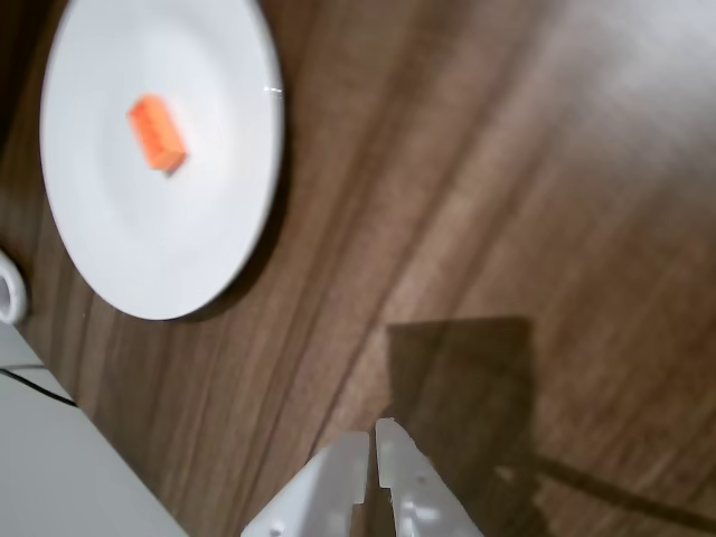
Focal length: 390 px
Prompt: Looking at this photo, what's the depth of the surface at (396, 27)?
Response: 144mm

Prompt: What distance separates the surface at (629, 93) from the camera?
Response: 109mm

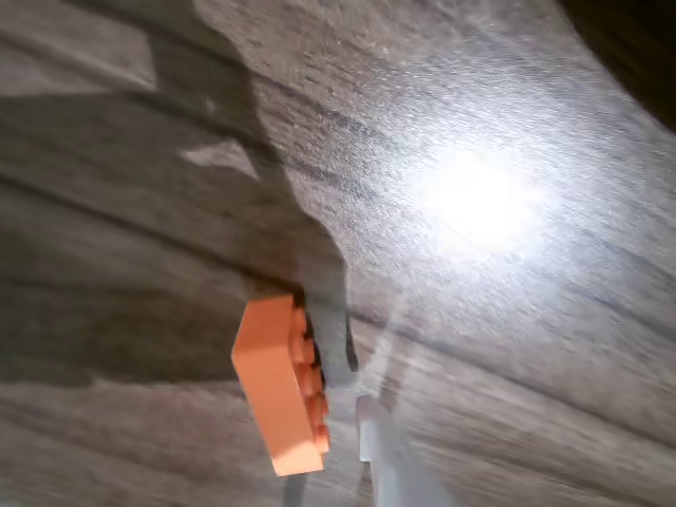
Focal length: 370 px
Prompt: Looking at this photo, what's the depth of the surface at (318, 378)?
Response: 79mm

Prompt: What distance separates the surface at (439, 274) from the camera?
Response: 73mm

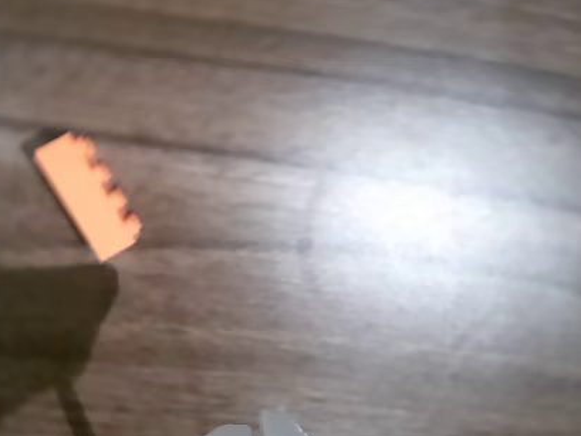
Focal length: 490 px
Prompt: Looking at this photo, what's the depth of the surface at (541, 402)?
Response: 171mm

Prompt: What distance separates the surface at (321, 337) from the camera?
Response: 150mm

